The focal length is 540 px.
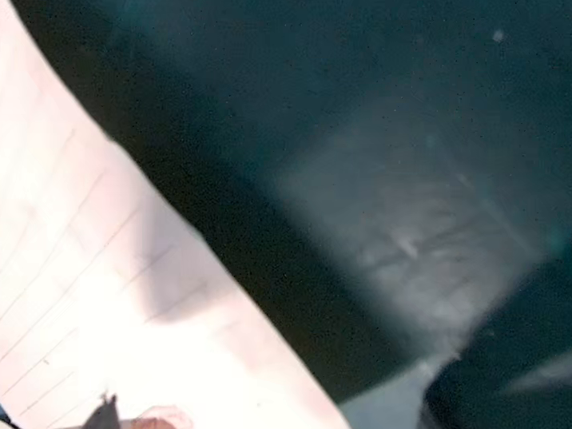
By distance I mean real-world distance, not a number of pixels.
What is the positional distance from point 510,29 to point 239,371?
0.084m

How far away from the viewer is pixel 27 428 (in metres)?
0.190

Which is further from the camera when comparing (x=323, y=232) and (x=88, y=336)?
(x=88, y=336)

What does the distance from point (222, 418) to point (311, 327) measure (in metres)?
0.041

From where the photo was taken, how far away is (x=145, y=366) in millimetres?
134

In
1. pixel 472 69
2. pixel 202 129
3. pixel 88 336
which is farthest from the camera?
pixel 88 336

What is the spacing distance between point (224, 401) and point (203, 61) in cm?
7.6

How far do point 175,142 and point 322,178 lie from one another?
2.7 cm

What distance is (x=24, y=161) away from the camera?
0.111m

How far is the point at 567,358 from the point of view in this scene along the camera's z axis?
83 mm

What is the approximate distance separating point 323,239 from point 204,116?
0.027 m

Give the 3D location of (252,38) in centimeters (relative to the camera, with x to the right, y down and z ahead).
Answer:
(-0.5, -2.4, 7.6)

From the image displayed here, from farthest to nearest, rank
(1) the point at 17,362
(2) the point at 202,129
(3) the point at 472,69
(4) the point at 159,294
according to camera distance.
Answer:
(1) the point at 17,362 → (4) the point at 159,294 → (2) the point at 202,129 → (3) the point at 472,69

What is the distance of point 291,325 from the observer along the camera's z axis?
0.105 metres

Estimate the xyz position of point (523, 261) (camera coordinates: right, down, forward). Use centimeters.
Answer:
(3.3, 0.5, 7.8)

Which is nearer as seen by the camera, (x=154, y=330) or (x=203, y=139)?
(x=203, y=139)

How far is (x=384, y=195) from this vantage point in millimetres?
82

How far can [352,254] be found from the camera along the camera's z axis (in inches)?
3.54

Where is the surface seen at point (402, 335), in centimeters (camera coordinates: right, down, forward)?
(1.9, 1.8, 9.5)

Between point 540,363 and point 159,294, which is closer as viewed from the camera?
point 540,363

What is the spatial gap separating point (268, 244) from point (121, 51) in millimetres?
40

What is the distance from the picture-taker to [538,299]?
8.0cm

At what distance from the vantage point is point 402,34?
0.221 feet
